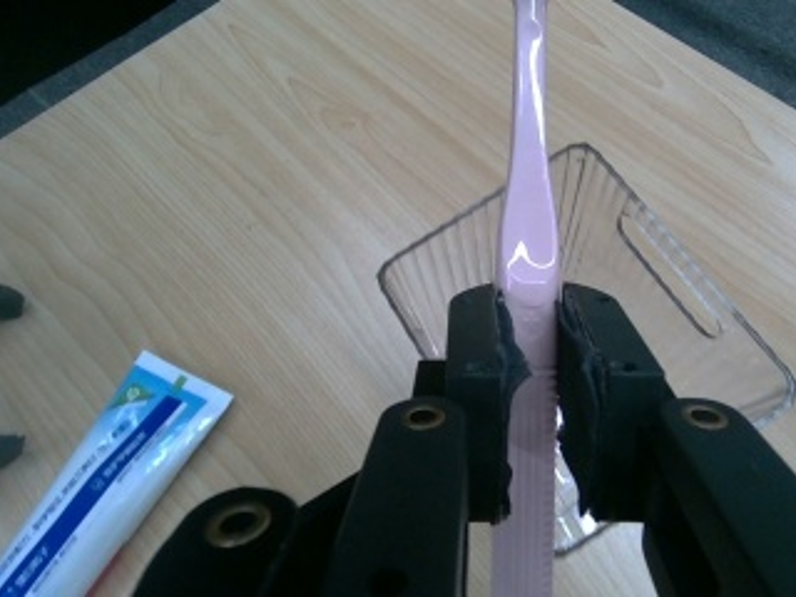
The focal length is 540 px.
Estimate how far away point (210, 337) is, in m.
0.296
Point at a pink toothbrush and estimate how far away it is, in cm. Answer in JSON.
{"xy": [528, 237], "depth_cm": 10.5}
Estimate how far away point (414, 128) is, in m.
0.346
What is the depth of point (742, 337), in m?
0.168
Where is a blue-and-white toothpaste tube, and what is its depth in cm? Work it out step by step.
Position in the image: (162, 414)
Opposite edges: (65, 467), (140, 520)
Span in the image = √((140 − 65)² + (520 − 467)²) = 92 px
True span ≈ 4.3 cm
Distance from the camera = focal length × true span ÷ span in the image = 540 × 4.3 ÷ 92 = 25.2 cm
